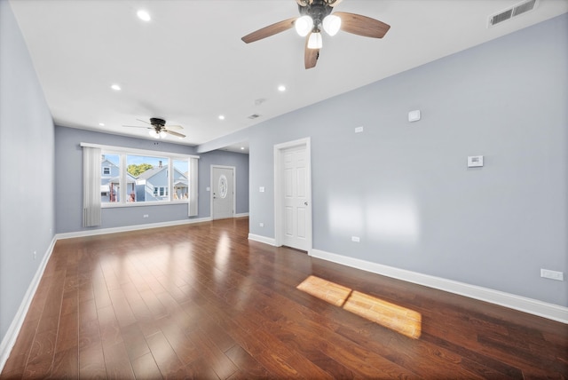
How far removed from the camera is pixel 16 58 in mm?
1958

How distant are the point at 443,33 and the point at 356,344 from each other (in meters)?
3.13

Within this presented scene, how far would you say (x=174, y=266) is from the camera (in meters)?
3.36

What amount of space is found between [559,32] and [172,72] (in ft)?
13.9

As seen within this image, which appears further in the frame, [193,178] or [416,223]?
[193,178]

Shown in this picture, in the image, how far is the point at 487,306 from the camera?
2189 millimetres

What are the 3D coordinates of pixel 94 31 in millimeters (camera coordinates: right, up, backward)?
(-1902, 1590, -2084)

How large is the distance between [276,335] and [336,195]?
2338mm

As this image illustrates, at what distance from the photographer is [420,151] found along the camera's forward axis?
2.73 m

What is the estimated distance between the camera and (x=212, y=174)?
829cm

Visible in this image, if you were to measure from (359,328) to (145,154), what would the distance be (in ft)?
24.1

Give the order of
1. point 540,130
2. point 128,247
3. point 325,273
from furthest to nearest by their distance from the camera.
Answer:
point 128,247 → point 325,273 → point 540,130

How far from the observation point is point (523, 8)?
1883 mm

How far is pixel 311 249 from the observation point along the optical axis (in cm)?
390

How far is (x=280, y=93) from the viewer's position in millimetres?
3525

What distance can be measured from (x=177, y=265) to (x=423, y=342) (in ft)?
11.0

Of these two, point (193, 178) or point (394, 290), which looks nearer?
point (394, 290)

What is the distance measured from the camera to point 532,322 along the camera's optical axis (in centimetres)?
193

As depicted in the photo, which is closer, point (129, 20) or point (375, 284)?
point (129, 20)

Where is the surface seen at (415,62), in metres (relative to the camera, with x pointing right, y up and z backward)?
(1.70, 1.64, -2.67)

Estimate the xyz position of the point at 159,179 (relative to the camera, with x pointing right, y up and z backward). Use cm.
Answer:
(-432, 35, -720)

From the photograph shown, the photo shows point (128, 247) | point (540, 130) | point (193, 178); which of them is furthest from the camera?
point (193, 178)

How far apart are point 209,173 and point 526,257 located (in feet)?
27.1
